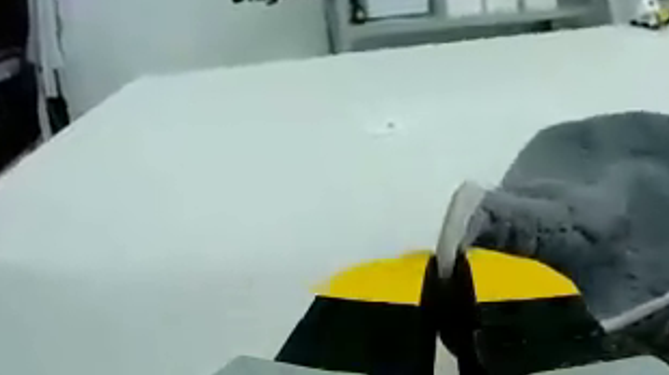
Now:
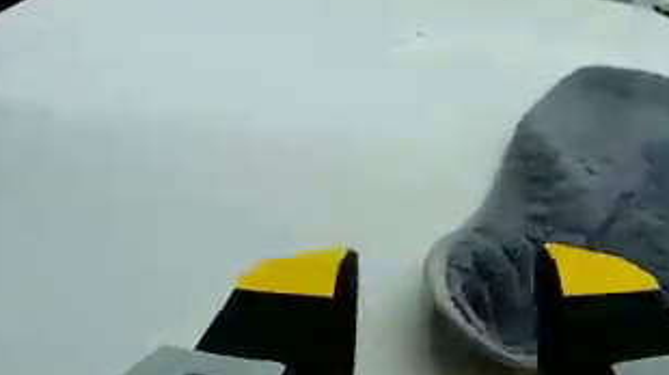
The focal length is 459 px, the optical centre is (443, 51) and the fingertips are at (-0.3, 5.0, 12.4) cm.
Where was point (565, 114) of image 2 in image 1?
[530, 179]
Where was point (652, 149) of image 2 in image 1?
[622, 190]
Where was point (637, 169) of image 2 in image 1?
[604, 219]
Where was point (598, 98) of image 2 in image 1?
[565, 152]
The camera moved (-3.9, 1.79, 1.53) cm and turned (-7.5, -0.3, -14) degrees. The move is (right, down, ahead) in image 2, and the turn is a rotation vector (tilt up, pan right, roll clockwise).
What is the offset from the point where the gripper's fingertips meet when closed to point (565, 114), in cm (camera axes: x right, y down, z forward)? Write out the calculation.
Same point in image 1: (530, 179)
Lens distortion: small
With the camera's turn undone = (530, 179) rotated by (7.5, 0.3, 14) degrees = (504, 134)
Disparity in x = 504 - 565 = -61 px
Pixels from centre = 504 - 443 = 61 px
Depth = (focal length * move right - pixels from centre * move ahead) / disparity = (459 * (-3.9) - 61 * 1.53) / (-61) = (-1790.1 - 93.33) / (-61) = -1883.43 / (-61) = 30.9 cm
Right of the camera ~ 8.5 cm
Down from the camera ~ 4.4 cm
From the fingertips = (right, down, depth) - fingertips = (8.5, 4.4, 30.9) - (-0.3, 5.0, 12.4) = (8.8, -0.6, 18.5) cm
Would closing now pinch that exact spot? no
